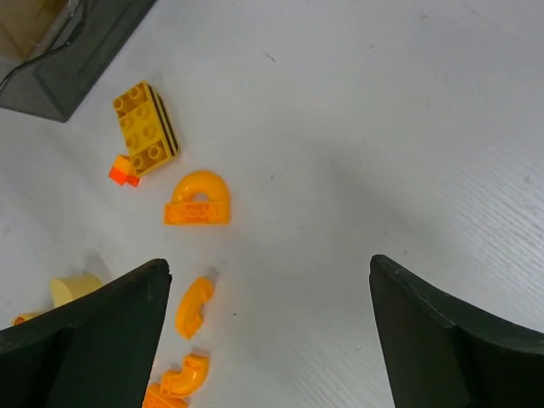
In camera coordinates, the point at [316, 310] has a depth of 25.1 cm.
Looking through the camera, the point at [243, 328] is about 27.0 cm away.
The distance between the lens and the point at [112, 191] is 32.3 cm.
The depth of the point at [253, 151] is 27.5 cm.
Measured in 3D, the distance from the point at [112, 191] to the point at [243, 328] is 15.1 cm.
